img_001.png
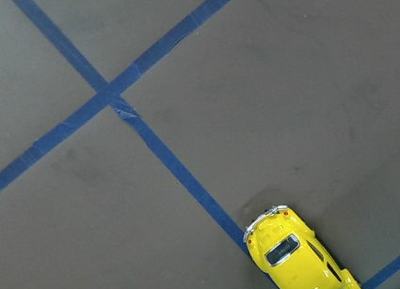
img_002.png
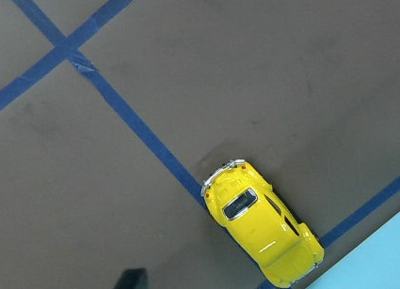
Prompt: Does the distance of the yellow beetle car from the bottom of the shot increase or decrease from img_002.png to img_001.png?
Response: Decrease.

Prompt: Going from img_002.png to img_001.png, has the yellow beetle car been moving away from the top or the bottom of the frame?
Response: The top.

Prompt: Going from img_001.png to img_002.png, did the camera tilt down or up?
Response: Down.

